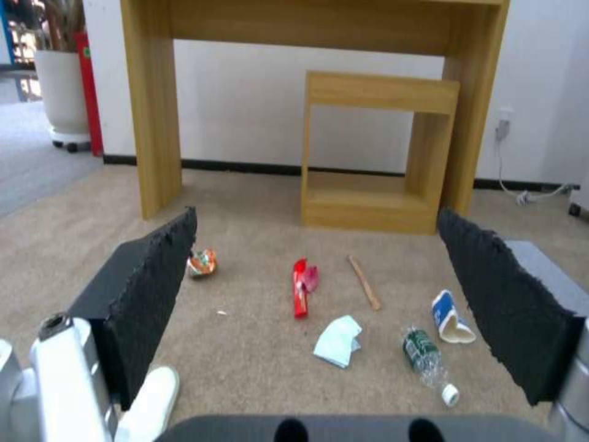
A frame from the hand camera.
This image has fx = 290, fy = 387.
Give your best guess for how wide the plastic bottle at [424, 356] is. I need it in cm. Approximately 5.6 centimetres.
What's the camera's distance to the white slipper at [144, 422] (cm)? The white slipper at [144, 422] sits about 52.7 centimetres away.
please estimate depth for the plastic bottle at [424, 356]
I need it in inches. Around 26.4 inches.
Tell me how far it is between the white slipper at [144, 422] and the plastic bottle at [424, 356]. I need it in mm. ~593 millimetres
